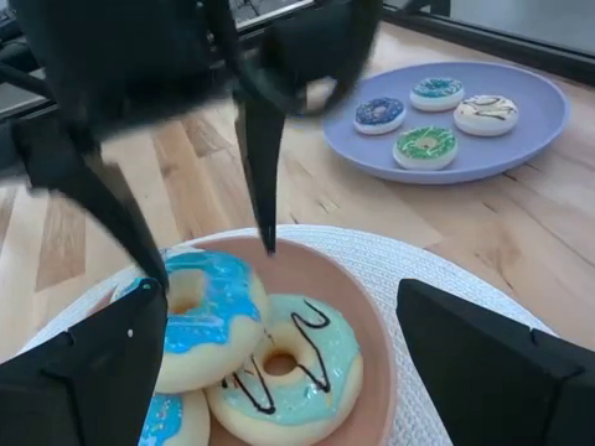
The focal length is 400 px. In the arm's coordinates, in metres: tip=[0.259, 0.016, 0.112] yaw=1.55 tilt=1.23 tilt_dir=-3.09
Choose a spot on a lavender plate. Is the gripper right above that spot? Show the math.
Lavender plate: at (542, 124)
Where the gripper would land: below the picture
Gap right in the picture ≈ 0.218 m
Gap up in the picture ≈ 0.236 m
Picture right, in the arm's axes = (cos(yaw), sin(yaw)) = (cos(1.55), sin(1.55)) = (0.021, 1.000)
Picture up, in the arm's axes = (-sin(yaw), cos(yaw)) = (-1.000, 0.021)
Move = gap right × picture right + gap up × picture up = 0.218 × (0.021, 1.000) + 0.236 × (-1.000, 0.021) = (-0.231, 0.223) m
New position = tip + move = (0.259, 0.016) + (-0.231, 0.223) = (0.028, 0.239) m
Length of the move = √((-0.231)² + 0.223²) = 0.321 m
Lined up (within 0.02 m)? 0.321 ≥ 0.02, so no
